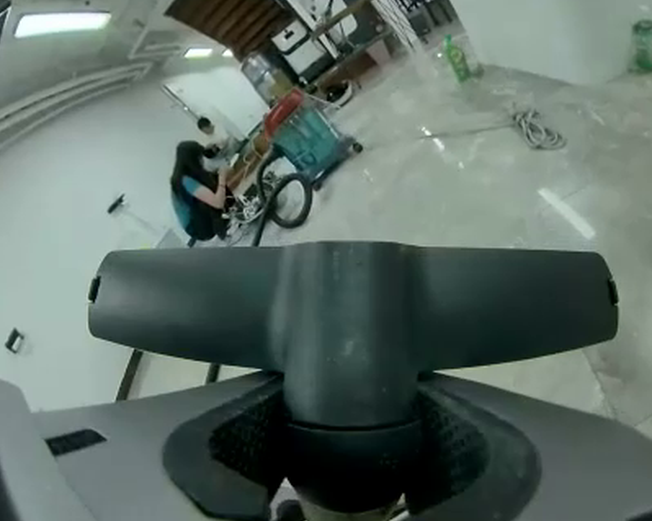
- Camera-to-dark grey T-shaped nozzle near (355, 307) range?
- about 8.4 cm
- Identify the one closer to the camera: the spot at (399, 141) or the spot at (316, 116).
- the spot at (399, 141)
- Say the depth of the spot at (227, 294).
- about 9.7 cm
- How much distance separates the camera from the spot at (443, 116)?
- about 79.9 cm
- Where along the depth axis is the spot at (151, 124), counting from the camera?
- about 315.3 cm
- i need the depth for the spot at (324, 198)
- about 107.0 cm
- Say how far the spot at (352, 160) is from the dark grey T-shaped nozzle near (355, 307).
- about 114.5 cm
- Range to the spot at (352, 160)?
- about 111.2 cm
